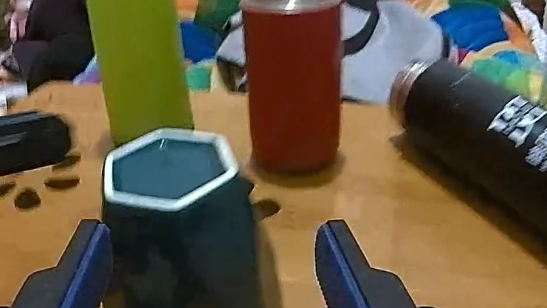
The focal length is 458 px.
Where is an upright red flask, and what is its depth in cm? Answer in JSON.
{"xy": [292, 87], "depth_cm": 26.2}
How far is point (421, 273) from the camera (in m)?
0.202
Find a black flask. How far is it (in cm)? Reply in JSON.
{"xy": [543, 159], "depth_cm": 18.7}
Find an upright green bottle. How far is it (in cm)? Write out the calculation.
Location: (137, 28)
Edge pixels: (89, 24), (176, 9)
Apparent size = √((176 − 89)² + (24 − 9)²) = 88 px
Physical size ≈ 6.1 cm
Distance = focal length × physical size / apparent size = 458 × 6.1 / 88 = 31.7 cm
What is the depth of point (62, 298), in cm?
8.1
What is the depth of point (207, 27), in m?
0.851
